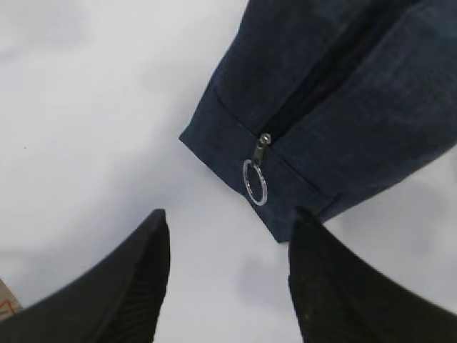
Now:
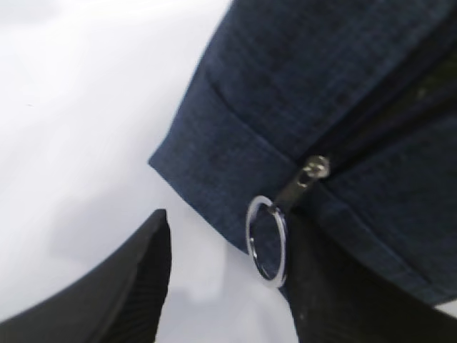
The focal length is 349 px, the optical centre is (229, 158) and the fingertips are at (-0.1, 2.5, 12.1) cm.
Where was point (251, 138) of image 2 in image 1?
[234, 122]
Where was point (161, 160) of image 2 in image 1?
[187, 136]
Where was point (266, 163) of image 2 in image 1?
[243, 136]
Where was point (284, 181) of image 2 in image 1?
[253, 147]
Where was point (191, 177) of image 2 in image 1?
[206, 145]
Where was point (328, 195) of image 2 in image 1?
[272, 153]
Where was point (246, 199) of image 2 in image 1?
[237, 158]
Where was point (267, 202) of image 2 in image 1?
[250, 161]
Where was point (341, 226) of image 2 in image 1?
[280, 169]
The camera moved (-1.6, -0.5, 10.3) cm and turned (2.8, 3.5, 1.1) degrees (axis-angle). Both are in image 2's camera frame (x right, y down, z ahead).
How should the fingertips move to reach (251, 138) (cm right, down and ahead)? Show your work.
In image 1: (234, 122)
Lens distortion: small
Without the rotation = (234, 122) rotated by (-2.8, -3.5, -1.1) degrees = (212, 139)
Parallax in x = 212 − 251 = -39 px
Pixels from centre = 212 − 229 = -17 px
Depth = (focal length × move right − pixels from centre × move ahead) / parallax = (349 × (-1.6) − (-17) × 10.3) / (-39) = (-558.4 − (-175.1)) / (-39) = -383.3 / (-39) = 9.8 cm
Right of the camera = (x − centre x) × depth / focal length = (251 − 229) × 9.8 / 349 = 0.6 cm
Down from the camera = (y − centre y) × depth / focal length = (138 − 158) × 9.8 / 349 = -0.6 cm
From the fingertips = (right, down, depth) − fingertips = (0.6, -0.6, 9.8) − (-0.1, 2.5, 12.1) = (0.7, -3.1, -2.3) cm
Between the fingers? no
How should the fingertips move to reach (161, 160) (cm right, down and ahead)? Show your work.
In image 1: (187, 136)
Lens distortion: small
Without the rotation = (187, 136) rotated by (-2.8, -3.5, -1.1) degrees = (165, 154)
Parallax in y = 154 − 160 = -6 px, too small to triangulate
Depth by eye ≈ 16.0 cm
Right of the camera = (x − centre x) × depth / focal length = (161 − 229) × 16.0 / 349 = -3.1 cm
Down from the camera = (y − centre y) × depth / focal length = (160 − 158) × 16.0 / 349 = 0.1 cm
From the fingertips = (right, down, depth) − fingertips = (-3.1, 0.1, 16.0) − (-0.1, 2.5, 12.1) = (-3.0, -2.4, 3.9) cm
Between the fingers? no
